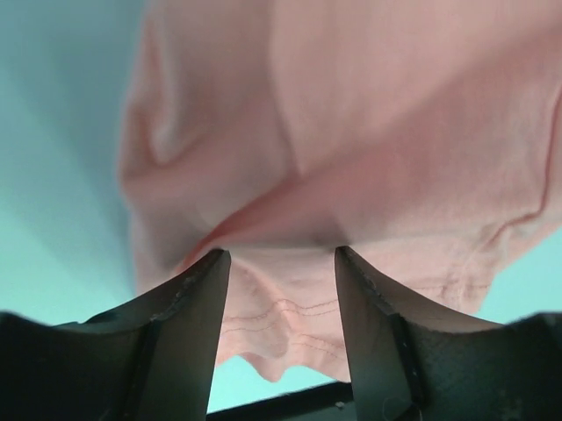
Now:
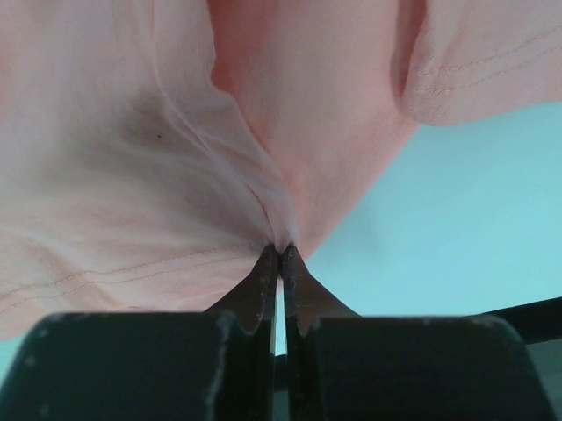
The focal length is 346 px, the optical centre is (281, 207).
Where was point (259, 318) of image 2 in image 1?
on the gripper
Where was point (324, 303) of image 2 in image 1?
on the gripper
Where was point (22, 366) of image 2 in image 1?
on the gripper
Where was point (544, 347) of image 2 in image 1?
out of view
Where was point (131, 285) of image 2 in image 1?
[317, 318]
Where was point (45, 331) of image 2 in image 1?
on the gripper
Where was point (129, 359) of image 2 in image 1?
on the gripper
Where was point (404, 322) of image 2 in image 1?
on the gripper
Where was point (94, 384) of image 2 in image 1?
on the gripper
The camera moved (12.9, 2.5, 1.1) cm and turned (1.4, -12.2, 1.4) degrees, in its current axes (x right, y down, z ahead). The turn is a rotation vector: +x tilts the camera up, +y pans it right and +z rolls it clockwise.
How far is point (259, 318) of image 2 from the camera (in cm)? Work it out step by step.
Match in image 1: it moves with the camera, so can't triangulate
Depth ~ 7.4 cm
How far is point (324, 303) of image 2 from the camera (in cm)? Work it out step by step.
Match in image 1: it moves with the camera, so can't triangulate
Depth ~ 8.5 cm
